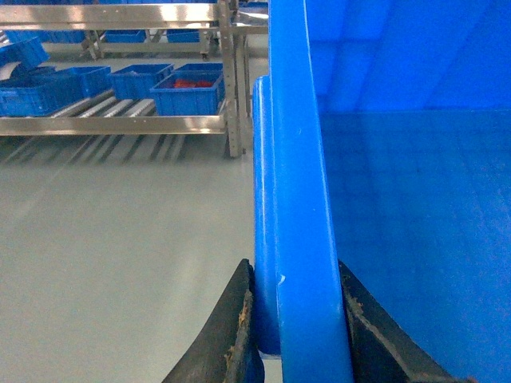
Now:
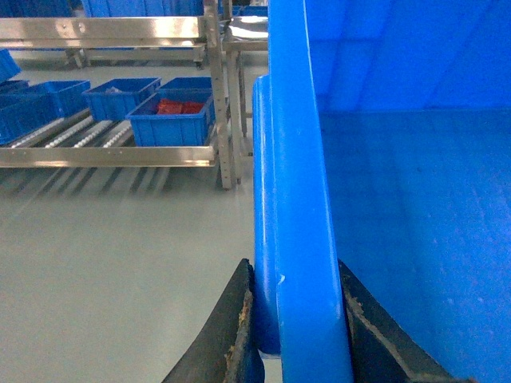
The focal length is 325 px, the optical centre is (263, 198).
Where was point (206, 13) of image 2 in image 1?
[219, 2]
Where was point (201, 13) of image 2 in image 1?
[214, 2]
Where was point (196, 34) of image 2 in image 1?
[209, 18]
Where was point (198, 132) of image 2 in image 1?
[210, 103]
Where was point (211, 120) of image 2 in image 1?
[220, 97]
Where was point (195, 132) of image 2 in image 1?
[208, 103]
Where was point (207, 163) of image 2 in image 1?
[218, 131]
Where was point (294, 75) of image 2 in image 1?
moved
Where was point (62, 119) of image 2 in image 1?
[88, 98]
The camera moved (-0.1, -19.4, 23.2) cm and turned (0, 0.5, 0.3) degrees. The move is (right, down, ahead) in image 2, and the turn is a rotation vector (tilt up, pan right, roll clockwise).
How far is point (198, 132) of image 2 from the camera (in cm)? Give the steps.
Match in image 1: (210, 103)
Lens distortion: small
With the camera's turn undone = (210, 103) rotated by (0, -0.5, -0.3) degrees = (207, 103)
Shift in y = 103 - 132 = -29 px
Pixels from centre = 103 - 198 = -95 px
Depth = (focal length * move down - pixels from centre * move ahead) / shift = (325 * (-19.4) - (-95) * 23.2) / (-29) = (-6305 - (-2204)) / (-29) = -4101 / (-29) = 141.4 cm
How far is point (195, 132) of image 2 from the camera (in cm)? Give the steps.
Match in image 1: (208, 103)
Lens distortion: small
With the camera's turn undone = (208, 103) rotated by (0, -0.5, -0.3) degrees = (205, 103)
Shift in y = 103 - 132 = -29 px
Pixels from centre = 103 - 198 = -95 px
Depth = (focal length * move down - pixels from centre * move ahead) / shift = (325 * (-19.4) - (-95) * 23.2) / (-29) = (-6305 - (-2204)) / (-29) = -4101 / (-29) = 141.4 cm
